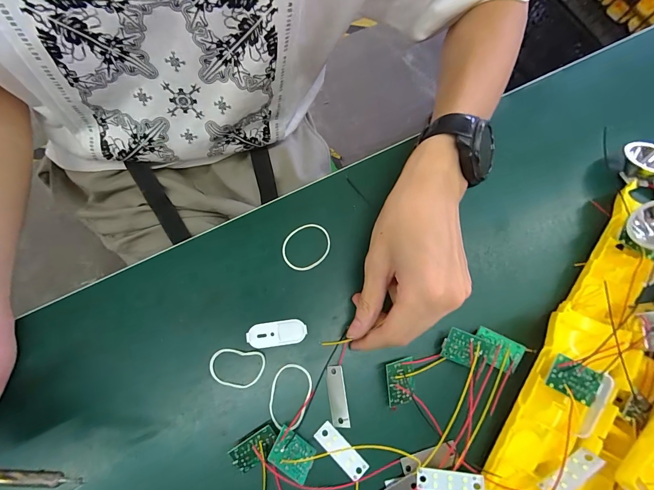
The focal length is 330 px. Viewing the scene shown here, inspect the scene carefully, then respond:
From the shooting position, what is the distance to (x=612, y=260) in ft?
0.975

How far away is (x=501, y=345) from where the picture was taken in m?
0.273

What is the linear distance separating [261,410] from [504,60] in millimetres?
374

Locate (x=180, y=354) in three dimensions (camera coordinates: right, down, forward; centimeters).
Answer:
(-12.4, 9.2, 26.8)

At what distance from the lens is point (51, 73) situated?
0.262 m

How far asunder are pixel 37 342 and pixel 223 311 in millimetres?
158

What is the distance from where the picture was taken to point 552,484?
235mm

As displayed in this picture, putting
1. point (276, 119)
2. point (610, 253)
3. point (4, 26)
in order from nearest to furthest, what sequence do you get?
point (4, 26)
point (610, 253)
point (276, 119)

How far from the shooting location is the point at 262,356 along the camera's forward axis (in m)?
0.269

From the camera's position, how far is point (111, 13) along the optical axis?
240 mm

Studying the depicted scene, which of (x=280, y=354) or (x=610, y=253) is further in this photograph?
(x=610, y=253)

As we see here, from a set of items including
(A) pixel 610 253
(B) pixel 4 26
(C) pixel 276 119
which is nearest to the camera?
(B) pixel 4 26

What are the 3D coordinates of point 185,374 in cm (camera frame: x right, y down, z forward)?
(-11.8, 10.8, 26.5)

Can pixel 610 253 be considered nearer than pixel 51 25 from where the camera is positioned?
No

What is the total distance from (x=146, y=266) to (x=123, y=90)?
0.173 meters

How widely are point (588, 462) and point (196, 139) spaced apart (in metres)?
0.439

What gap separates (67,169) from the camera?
0.391 m

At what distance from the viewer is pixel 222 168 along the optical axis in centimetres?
42.1

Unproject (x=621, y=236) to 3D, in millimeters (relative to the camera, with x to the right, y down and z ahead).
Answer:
(249, -7, 295)

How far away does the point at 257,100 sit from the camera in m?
0.334

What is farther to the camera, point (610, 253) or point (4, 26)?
point (610, 253)

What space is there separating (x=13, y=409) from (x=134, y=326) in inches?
4.22

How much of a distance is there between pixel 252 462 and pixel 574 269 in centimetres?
32.2
